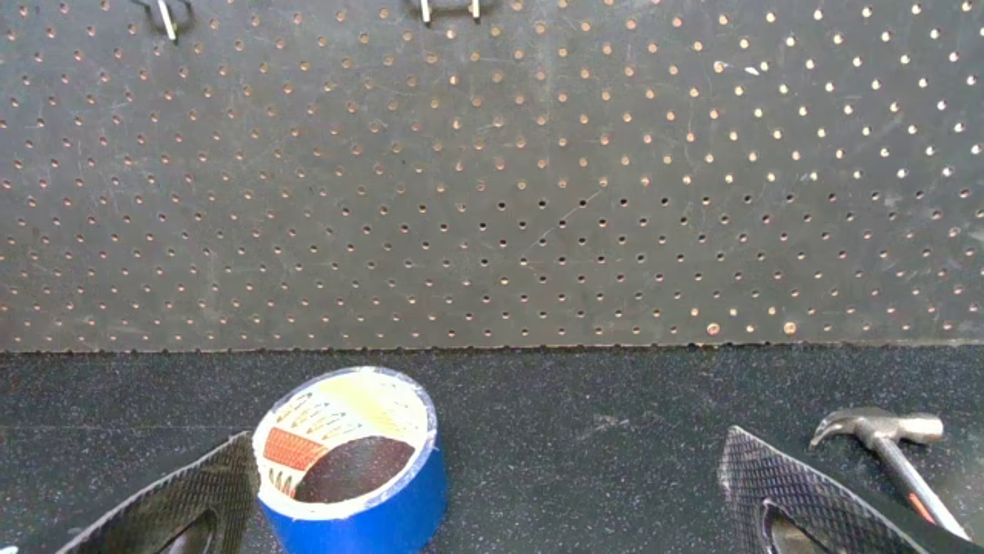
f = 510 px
| tool-frame planar TCP move to the blue tape at (391, 528) | 0.044 m to the left, then 0.123 m down |
| offset from gripper axis to the tape roll at (329, 482) | 0.089 m to the left, then 0.153 m down |
| the hammer at (880, 428) lateral position vs fingertips | 0.204 m to the right |
